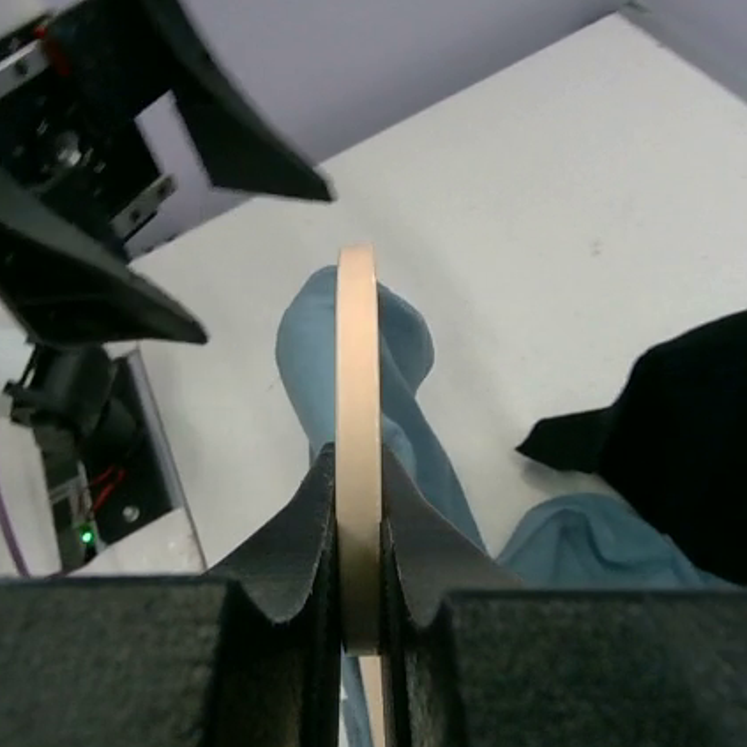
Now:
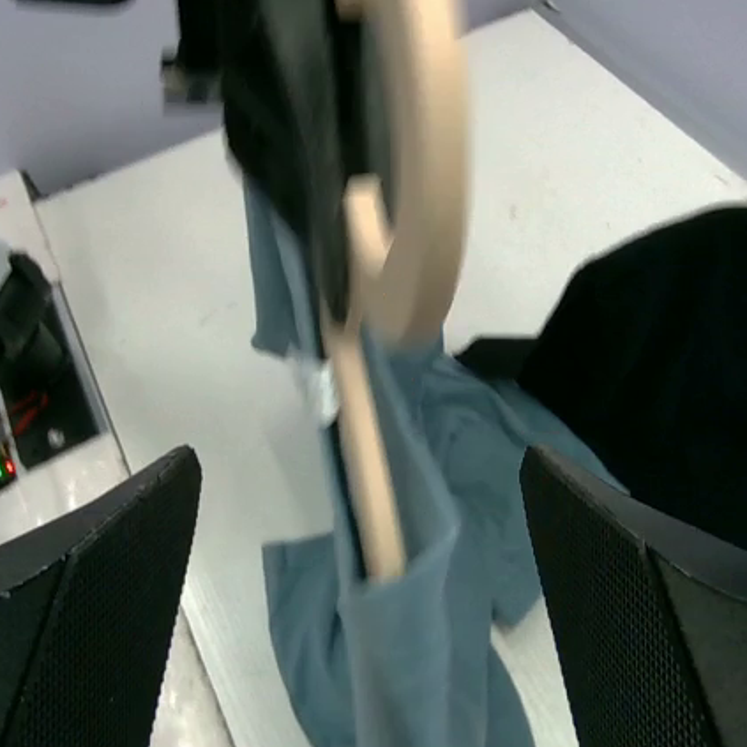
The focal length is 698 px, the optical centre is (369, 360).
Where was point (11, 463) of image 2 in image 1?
[93, 536]
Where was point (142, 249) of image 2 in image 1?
[213, 313]
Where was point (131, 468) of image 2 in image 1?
[202, 546]
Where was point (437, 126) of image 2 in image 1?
moved
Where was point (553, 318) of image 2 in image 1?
[622, 402]
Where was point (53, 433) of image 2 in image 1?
[129, 509]
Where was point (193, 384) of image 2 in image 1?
[260, 455]
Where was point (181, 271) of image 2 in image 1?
[249, 334]
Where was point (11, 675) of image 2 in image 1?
on the gripper
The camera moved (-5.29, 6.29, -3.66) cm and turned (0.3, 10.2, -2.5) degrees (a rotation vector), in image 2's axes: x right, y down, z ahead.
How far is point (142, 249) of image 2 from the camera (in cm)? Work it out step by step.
Same point in image 1: (213, 313)
Lens distortion: small
Corrected for the turn = (213, 313) rotated by (-0.3, -10.2, 2.5) degrees = (78, 304)
Shift in x = 78 - 142 = -64 px
Pixels from centre = 78 - 369 = -291 px
Depth = (focal length * move right - pixels from centre * move ahead) / shift = (698 * (-5.29) - (-291) * (-3.66)) / (-64) = (-3692.42 - 1065.06) / (-64) = -4757.48 / (-64) = 74.3 cm
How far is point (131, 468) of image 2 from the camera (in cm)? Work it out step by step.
Same point in image 1: (202, 546)
Lens distortion: small
Corrected for the turn = (202, 546) rotated by (-0.3, -10.2, 2.5) degrees = (54, 551)
Shift in y = 551 - 468 = 83 px
Pixels from centre = 551 - 360 = 191 px
Depth = (focal length * move down - pixels from centre * move ahead) / shift = (698 * 6.29 - 191 * (-3.66)) / 83 = (4390.42 - (-699.06)) / 83 = 5089.48 / 83 = 61.3 cm
